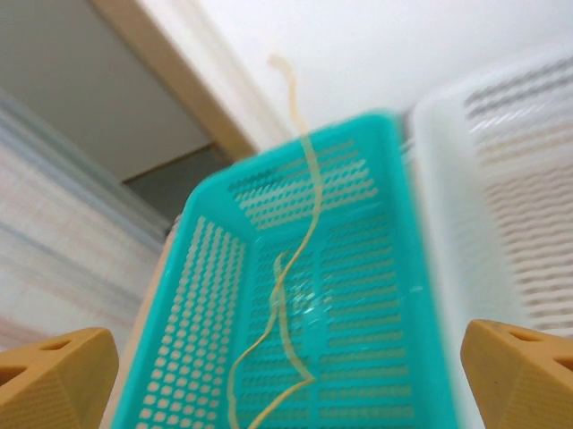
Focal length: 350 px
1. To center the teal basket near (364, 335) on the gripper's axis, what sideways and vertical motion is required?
right: 2.9 inches, then down: 6.8 inches
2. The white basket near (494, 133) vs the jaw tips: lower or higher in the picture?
higher
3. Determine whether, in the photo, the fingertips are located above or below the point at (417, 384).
above
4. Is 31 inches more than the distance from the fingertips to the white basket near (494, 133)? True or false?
true
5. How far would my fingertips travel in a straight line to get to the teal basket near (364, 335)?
10.0 inches
